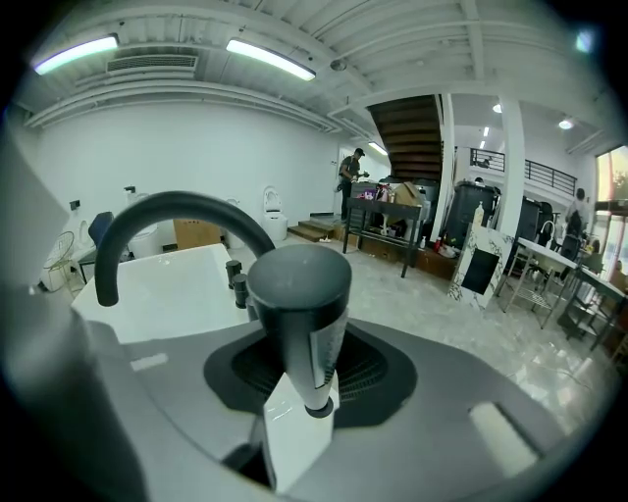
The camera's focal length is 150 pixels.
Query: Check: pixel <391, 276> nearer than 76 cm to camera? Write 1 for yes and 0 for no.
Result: 0
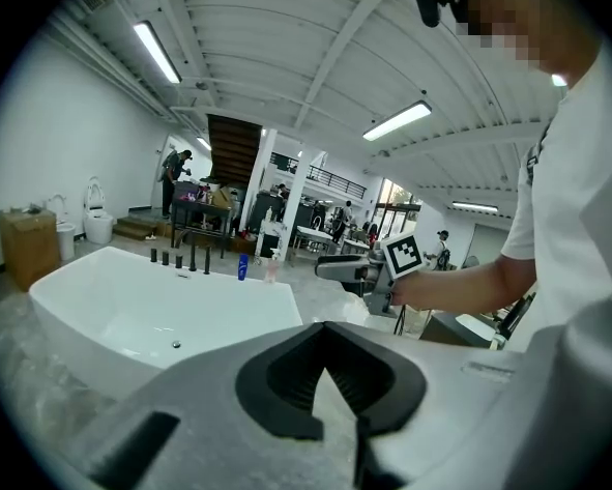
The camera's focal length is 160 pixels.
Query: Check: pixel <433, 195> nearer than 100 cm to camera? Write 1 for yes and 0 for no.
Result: 0
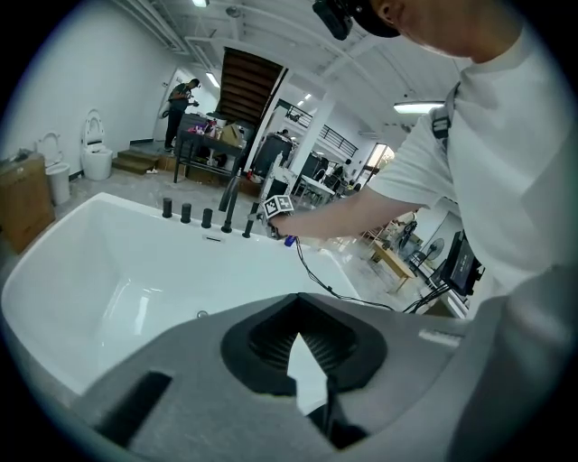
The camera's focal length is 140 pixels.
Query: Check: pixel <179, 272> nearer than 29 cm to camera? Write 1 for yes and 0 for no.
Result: 0
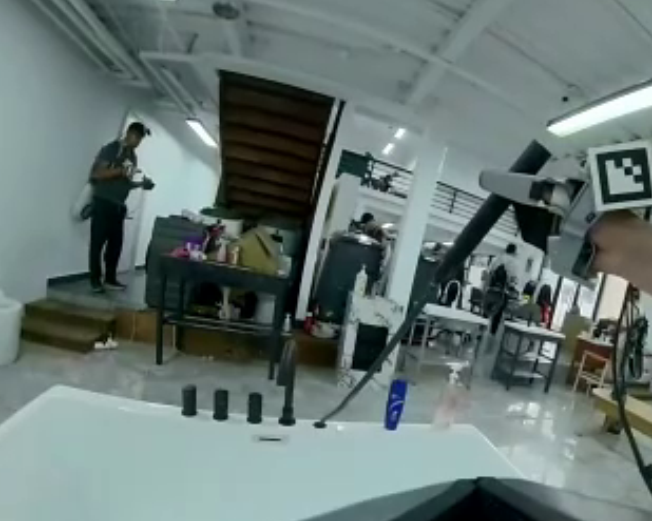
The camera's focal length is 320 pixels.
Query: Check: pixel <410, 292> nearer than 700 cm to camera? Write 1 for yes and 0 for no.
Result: 1
